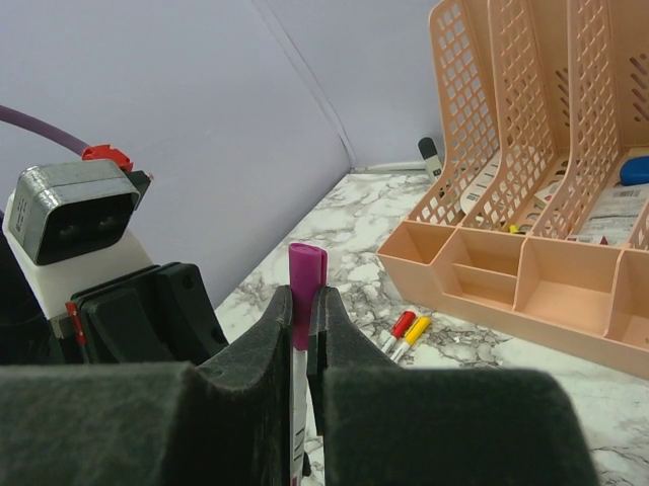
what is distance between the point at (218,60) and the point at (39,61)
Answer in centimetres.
27.9 cm

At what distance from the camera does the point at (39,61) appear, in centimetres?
57.1 cm

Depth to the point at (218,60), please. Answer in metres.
0.728 m

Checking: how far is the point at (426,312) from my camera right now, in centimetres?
50.0 cm

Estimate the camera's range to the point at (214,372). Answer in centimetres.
7.2 cm

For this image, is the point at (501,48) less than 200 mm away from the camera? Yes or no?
no

